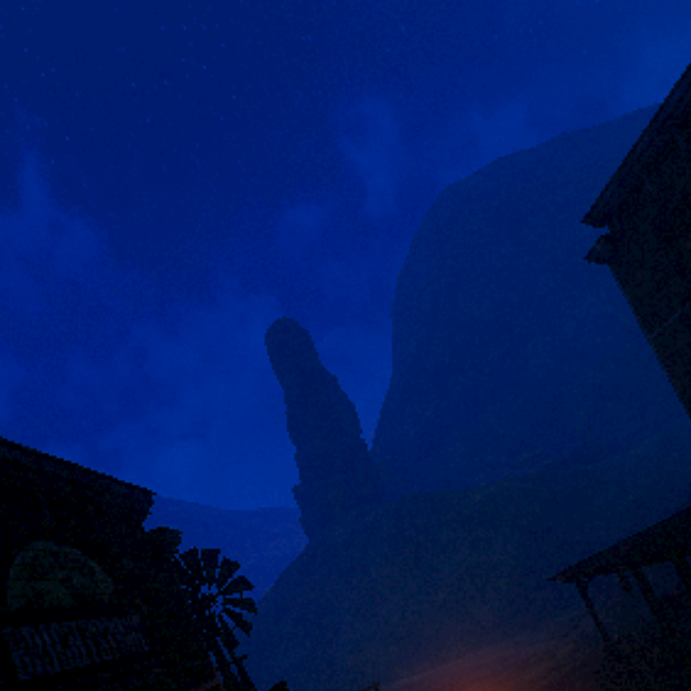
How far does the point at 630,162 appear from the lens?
21.9m

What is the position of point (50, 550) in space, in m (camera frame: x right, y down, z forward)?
(-3.99, 2.75, 10.03)

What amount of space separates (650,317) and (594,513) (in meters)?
37.0

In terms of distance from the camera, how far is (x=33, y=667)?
806cm

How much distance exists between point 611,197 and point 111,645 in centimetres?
1844

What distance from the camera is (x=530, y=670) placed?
32241 millimetres

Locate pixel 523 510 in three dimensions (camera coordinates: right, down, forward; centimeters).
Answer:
(1325, 1251, 5833)

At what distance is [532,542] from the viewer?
55357 millimetres

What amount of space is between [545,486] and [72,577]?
5530 centimetres

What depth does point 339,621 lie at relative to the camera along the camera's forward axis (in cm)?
6784

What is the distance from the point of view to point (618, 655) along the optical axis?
23191mm

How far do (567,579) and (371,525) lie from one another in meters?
50.5

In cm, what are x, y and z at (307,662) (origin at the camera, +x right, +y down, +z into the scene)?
(-324, 2852, 6647)

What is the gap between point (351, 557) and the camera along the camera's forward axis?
72.6 metres

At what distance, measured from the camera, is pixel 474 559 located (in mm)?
56589

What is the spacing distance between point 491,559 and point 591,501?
9074 millimetres

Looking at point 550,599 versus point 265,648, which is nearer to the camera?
point 550,599

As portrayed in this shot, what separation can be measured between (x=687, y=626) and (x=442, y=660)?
2978 cm

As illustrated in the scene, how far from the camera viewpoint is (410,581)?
59.5 m
